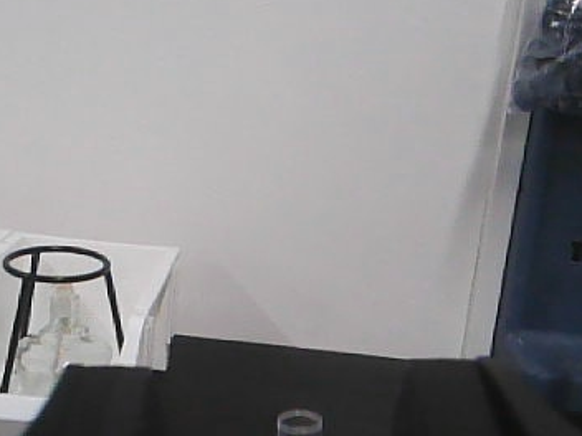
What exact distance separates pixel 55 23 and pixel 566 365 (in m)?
0.57

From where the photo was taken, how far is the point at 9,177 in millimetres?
820

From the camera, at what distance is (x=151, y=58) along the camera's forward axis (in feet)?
2.58

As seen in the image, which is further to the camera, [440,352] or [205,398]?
[440,352]

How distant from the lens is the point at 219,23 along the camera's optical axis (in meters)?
0.78

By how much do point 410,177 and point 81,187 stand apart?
328 mm

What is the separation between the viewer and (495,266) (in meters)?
0.81

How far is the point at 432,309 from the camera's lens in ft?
2.75

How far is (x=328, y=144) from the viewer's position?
0.80 meters

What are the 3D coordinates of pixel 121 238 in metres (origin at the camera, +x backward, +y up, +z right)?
(-0.832, -0.021, -0.172)

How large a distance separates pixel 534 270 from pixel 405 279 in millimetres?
125

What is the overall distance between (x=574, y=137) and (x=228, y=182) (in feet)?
1.08

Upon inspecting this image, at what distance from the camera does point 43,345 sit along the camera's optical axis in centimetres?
62.8

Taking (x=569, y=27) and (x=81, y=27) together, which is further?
(x=81, y=27)

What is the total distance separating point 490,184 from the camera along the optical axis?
800 millimetres

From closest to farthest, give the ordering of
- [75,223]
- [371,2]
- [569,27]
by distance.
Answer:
[569,27], [371,2], [75,223]

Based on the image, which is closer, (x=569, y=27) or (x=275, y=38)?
(x=569, y=27)

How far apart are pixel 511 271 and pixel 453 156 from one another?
12.6 centimetres

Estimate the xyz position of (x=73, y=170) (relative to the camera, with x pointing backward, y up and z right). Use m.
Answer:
(-0.815, 0.047, -0.217)

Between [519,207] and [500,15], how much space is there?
182 mm

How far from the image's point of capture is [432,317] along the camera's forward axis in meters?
0.84

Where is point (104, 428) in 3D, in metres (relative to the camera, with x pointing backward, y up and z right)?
(-0.094, -0.024, -0.021)

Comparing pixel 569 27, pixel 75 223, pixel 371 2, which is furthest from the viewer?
pixel 75 223
